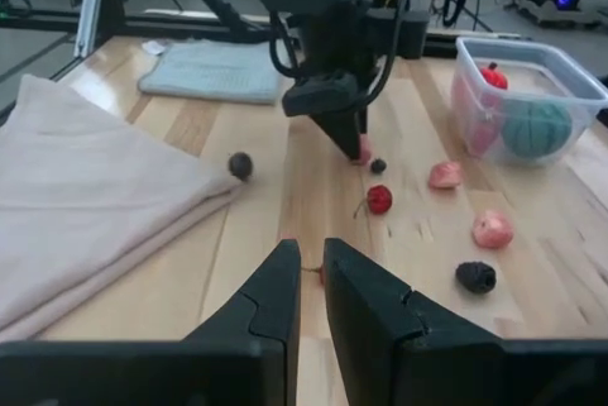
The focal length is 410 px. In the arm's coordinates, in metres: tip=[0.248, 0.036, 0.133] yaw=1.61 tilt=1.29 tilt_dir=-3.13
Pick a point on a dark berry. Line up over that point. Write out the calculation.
Dark berry: pixel (474, 271)
Where the gripper would land: below the image
Error right in the image ≈ 0.143 m
Error up in the image ≈ 0.118 m
Image right, in the arm's axes = (cos(yaw), sin(yaw)) = (cos(1.61), sin(1.61)) = (-0.039, 0.999)
Image up, in the arm's axes = (-sin(yaw), cos(yaw)) = (-0.999, -0.039)
Move = error right × image right + error up × image up = 0.143 × (-0.039, 0.999) + 0.118 × (-0.999, -0.039) = (-0.123, 0.138) m
New position = tip + move = (0.248, 0.036) + (-0.123, 0.138) = (0.125, 0.174) m
Length of the move = √((-0.123)² + 0.138²) = 0.185 m
Lined up to begin with (within 0.02 m)? 0.185 ≥ 0.02, so no
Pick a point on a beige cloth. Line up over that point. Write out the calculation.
Beige cloth: pixel (77, 194)
Where the gripper would land: below the image
Error right in the image ≈ -0.166 m
Error up in the image ≈ 0.200 m
Image right, in the arm's axes = (cos(yaw), sin(yaw)) = (cos(1.61), sin(1.61)) = (-0.039, 0.999)
Image up, in the arm's axes = (-sin(yaw), cos(yaw)) = (-0.999, -0.039)
Move = error right × image right + error up × image up = -0.166 × (-0.039, 0.999) + 0.200 × (-0.999, -0.039) = (-0.193, -0.174) m
New position = tip + move = (0.248, 0.036) + (-0.193, -0.174) = (0.055, -0.138) m
Length of the move = √((-0.193)² + (-0.174)²) = 0.260 m
Lined up to begin with (within 0.02 m)? 0.260 ≥ 0.02, so no
